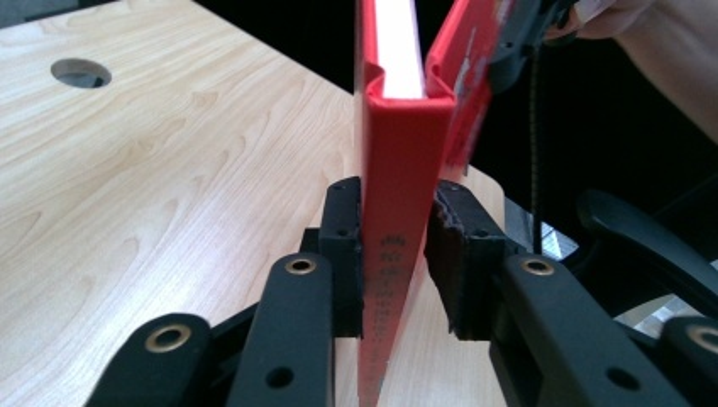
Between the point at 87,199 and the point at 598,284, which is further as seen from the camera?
the point at 598,284

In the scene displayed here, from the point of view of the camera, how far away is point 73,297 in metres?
0.242

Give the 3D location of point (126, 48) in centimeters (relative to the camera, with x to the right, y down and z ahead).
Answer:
(-27.0, -18.0, 42.4)

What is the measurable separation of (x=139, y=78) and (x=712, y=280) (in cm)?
69.0

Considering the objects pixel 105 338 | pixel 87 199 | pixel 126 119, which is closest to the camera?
pixel 105 338

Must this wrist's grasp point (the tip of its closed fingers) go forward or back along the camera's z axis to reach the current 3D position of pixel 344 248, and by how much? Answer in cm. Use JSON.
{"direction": "back", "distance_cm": 3.2}

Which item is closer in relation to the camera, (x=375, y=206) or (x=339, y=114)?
(x=375, y=206)

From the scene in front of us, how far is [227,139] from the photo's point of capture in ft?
1.307

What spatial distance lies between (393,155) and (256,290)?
26.2 centimetres

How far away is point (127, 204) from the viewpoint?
0.988ft

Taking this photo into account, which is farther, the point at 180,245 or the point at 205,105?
the point at 205,105

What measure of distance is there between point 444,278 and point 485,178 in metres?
0.532

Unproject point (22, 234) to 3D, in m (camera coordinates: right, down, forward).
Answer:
(-0.234, 0.022, 0.254)

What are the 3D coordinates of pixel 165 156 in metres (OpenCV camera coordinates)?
(-0.184, -0.044, 0.349)

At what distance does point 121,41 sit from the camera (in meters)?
0.427

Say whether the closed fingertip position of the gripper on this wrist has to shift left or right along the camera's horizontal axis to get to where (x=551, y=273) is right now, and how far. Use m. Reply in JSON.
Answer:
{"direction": "right", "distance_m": 0.028}

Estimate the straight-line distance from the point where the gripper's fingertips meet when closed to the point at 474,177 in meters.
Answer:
0.497

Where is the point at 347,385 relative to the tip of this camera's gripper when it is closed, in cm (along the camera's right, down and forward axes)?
(-1.8, 13.8, 17.0)

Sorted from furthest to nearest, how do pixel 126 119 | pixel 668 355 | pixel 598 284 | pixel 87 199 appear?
1. pixel 598 284
2. pixel 126 119
3. pixel 87 199
4. pixel 668 355

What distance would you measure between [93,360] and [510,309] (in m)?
0.259

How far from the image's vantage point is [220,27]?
0.539 metres

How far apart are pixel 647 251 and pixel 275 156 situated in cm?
43.4

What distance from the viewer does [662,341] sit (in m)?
0.062

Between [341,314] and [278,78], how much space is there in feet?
1.608

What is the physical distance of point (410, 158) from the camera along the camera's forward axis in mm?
69

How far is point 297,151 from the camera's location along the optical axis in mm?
435

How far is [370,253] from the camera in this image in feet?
0.284
